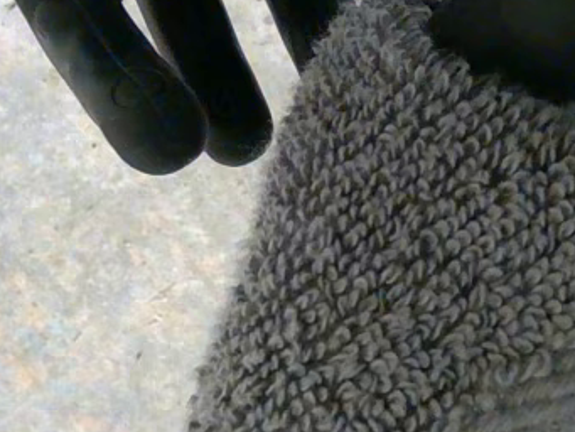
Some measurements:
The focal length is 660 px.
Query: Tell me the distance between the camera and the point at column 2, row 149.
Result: 706 millimetres
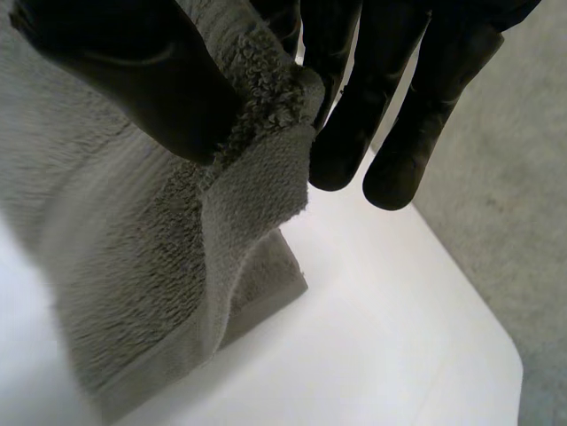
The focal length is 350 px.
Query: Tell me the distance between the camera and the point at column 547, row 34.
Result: 481 millimetres
